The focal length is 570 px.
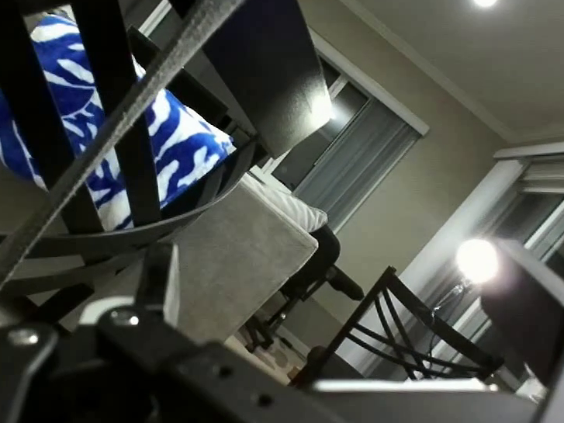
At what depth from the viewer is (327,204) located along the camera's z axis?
15.375 ft

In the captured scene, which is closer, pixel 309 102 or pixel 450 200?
pixel 309 102

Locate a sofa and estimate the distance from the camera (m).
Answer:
(233, 254), 1.545 m

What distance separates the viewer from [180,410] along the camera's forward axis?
0.299ft

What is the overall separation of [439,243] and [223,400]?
4.32 m

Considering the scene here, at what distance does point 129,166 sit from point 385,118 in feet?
15.00

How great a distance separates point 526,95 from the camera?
13.538ft

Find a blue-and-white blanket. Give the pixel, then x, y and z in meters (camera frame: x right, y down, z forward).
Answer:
(62,76), at (-0.553, -0.341, 1.387)

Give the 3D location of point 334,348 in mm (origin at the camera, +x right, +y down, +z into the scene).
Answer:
(180, 479, 2013)

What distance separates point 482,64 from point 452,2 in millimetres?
599

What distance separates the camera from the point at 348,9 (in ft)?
15.50

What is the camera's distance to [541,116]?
167.07 inches

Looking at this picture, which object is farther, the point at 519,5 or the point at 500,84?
the point at 500,84

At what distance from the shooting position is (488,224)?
164.59 inches

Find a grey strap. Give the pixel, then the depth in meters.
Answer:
(79, 170), 0.235 meters

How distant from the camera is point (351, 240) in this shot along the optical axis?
15.286 ft

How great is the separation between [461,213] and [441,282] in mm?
558

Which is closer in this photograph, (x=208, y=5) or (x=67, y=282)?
(x=208, y=5)

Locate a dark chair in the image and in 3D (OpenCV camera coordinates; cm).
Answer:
[19,95], at (-11.0, -4.9, 22.9)

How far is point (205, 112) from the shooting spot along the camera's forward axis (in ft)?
13.86

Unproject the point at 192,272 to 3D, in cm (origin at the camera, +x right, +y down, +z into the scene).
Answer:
(-24.8, 16.8, 156.0)
